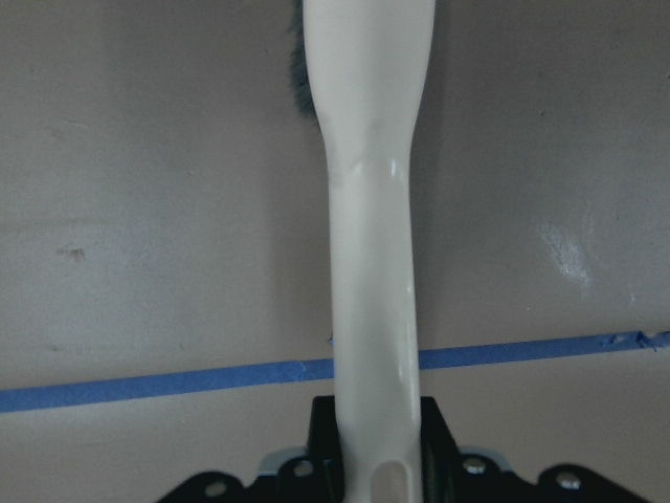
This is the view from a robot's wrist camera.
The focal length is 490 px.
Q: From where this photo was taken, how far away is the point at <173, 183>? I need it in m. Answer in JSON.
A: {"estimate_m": 0.191}
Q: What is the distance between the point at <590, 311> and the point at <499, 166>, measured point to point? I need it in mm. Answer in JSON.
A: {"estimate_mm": 90}
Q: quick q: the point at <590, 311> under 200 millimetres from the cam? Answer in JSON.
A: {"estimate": false}
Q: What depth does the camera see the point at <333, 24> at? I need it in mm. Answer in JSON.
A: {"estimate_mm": 138}
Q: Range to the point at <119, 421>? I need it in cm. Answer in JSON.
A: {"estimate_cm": 20.7}
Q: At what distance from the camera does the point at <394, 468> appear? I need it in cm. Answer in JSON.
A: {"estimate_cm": 13.3}
